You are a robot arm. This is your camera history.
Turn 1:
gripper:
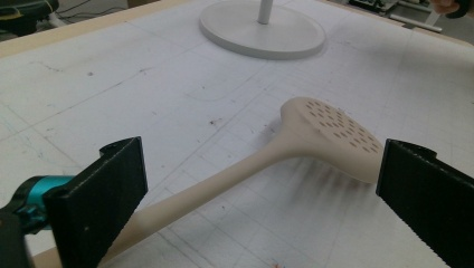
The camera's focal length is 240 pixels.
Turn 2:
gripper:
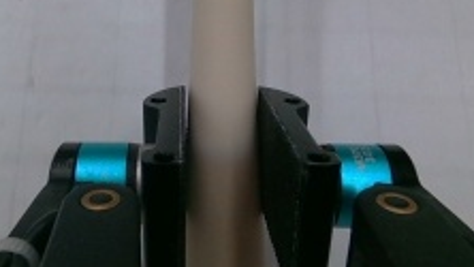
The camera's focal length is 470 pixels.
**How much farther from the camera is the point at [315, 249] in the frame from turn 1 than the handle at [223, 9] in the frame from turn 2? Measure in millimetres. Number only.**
66

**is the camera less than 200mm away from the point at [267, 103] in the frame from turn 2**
yes

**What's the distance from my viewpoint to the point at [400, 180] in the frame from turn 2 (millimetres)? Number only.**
76

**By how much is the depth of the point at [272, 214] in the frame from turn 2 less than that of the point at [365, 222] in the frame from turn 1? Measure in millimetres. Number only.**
93

